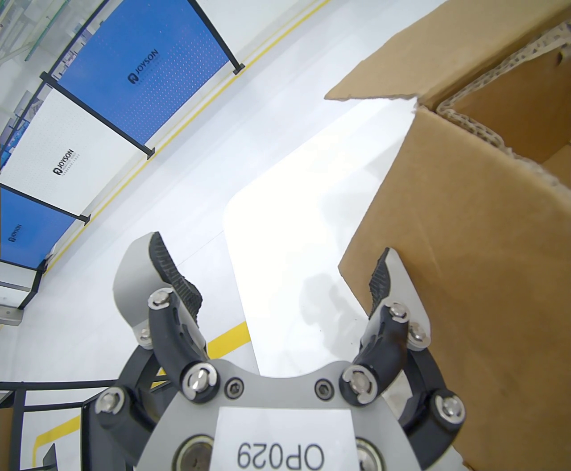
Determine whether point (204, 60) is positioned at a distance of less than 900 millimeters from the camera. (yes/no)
no
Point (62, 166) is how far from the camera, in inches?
Estimated at 91.2 inches.
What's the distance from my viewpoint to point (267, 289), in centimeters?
Roughly 53.6 centimeters.
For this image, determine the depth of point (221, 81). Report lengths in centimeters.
Depth: 226.5 centimeters.
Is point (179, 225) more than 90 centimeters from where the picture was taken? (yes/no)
yes
